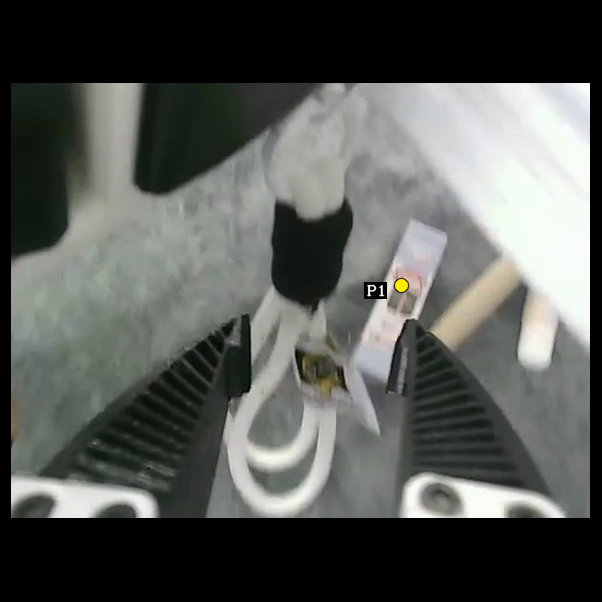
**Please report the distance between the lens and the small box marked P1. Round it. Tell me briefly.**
About 18 cm.

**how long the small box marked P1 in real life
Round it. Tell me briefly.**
close to 6 cm

